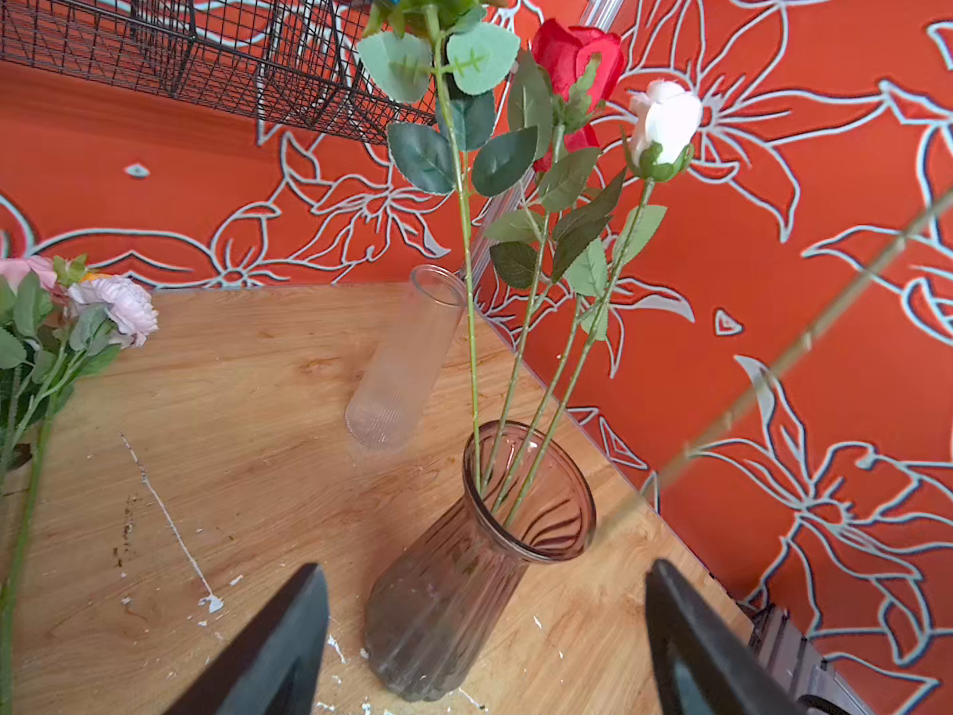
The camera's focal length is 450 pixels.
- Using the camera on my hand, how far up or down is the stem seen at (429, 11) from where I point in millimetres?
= up: 117
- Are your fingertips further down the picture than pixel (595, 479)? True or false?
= true
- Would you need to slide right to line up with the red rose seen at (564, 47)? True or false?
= true
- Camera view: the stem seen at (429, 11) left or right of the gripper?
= left
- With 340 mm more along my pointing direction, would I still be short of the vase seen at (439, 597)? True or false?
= false
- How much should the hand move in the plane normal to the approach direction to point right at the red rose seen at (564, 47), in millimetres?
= right: 54, then up: 106
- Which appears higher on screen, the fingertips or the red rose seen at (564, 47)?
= the red rose seen at (564, 47)
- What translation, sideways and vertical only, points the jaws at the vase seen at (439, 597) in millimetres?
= left: 28, then down: 215
